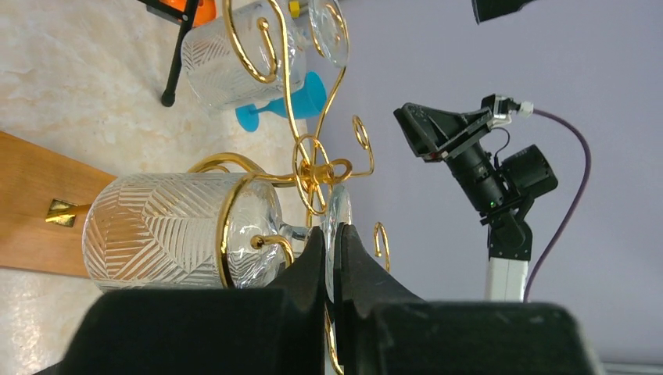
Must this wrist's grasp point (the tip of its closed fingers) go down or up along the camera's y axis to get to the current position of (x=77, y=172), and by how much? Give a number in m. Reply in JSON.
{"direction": "up", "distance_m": 0.036}

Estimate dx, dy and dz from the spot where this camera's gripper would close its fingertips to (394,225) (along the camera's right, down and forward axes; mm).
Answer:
(158, 85, 781)

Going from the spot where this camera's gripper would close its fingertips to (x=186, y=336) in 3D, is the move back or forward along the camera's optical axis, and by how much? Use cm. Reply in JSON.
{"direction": "back", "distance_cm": 11.8}

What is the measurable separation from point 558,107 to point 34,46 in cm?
91.7

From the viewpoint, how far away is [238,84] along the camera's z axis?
262mm

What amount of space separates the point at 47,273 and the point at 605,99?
0.990 m

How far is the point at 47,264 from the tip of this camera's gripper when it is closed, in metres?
0.350

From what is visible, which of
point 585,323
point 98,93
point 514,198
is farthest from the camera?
point 585,323

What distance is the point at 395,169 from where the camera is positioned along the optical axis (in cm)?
92.3

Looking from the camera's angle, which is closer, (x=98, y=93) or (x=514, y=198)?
(x=98, y=93)

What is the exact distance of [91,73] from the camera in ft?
1.374

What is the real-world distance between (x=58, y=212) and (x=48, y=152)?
6.3 cm

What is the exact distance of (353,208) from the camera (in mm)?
976

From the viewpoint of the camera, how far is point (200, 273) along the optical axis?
14.6cm

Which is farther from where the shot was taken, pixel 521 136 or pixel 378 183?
pixel 378 183

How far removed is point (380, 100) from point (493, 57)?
0.295 meters

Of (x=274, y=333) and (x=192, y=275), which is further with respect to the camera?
(x=192, y=275)

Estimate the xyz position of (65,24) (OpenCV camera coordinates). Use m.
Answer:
(-0.325, -0.195, 0.399)

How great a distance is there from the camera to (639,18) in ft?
2.237

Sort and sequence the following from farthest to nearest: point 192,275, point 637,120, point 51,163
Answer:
point 637,120 > point 51,163 > point 192,275

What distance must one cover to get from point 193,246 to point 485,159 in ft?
1.527

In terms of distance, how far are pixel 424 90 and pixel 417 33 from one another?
149mm

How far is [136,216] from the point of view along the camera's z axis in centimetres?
15.1

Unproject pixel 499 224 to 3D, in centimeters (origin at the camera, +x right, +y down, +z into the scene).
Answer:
(24.3, 5.5, 50.3)

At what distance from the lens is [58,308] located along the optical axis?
35.3cm

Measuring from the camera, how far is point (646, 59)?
0.681 m

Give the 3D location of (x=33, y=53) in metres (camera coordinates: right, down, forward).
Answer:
(-0.332, -0.147, 0.366)
